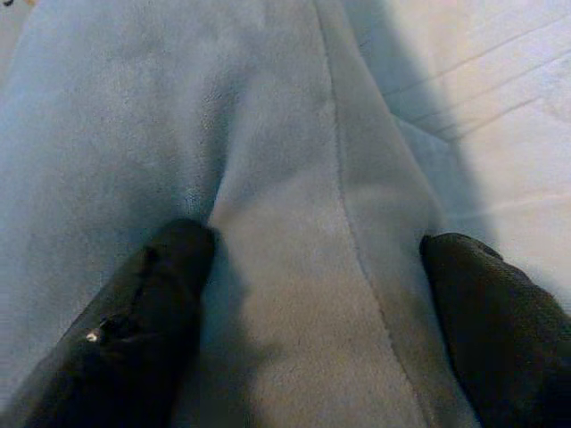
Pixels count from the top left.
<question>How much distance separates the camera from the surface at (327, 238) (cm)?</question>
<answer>8.8 centimeters</answer>
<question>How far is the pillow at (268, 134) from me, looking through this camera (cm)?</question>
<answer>10.2 centimeters</answer>
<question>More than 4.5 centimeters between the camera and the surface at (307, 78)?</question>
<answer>Yes</answer>
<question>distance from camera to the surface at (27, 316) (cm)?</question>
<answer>8.4 centimeters</answer>
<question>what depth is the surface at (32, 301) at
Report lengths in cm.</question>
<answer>8.6 centimeters</answer>
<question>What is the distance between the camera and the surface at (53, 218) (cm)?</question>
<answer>9.4 centimeters</answer>
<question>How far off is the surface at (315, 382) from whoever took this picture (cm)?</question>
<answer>7.1 centimeters</answer>
